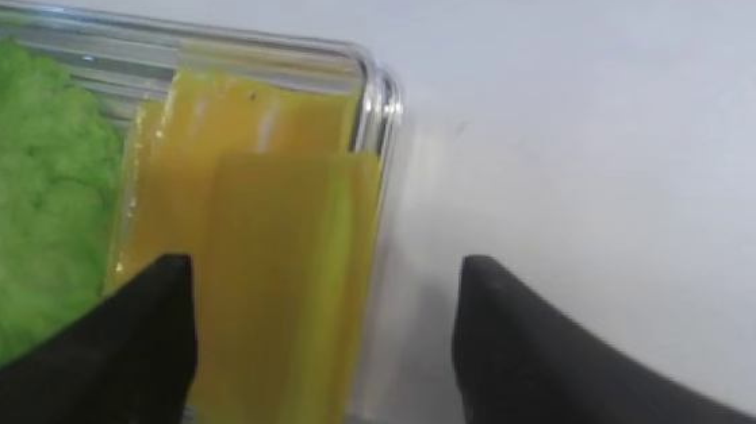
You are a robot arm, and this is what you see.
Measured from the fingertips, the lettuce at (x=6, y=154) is 0.15m away.
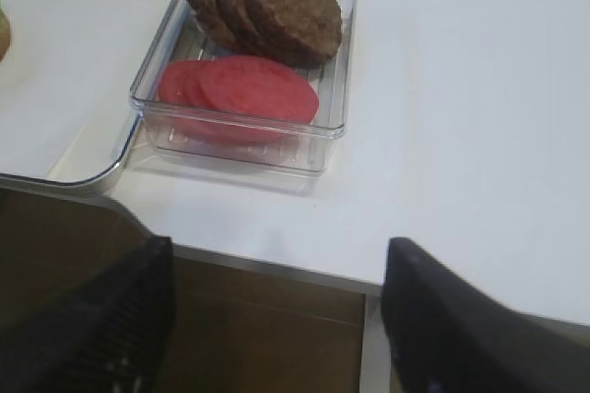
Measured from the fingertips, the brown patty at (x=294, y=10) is 0.28m away.
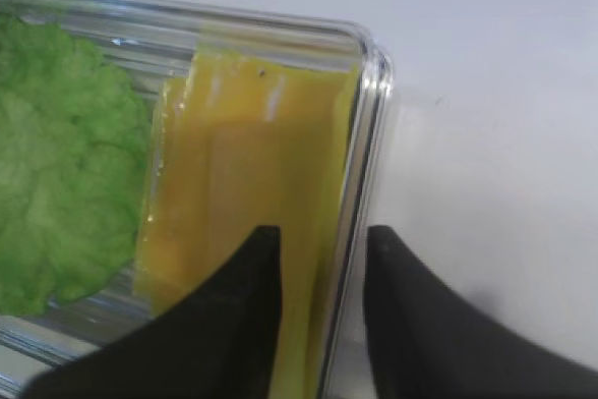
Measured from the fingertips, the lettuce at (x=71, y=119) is 0.13m away.
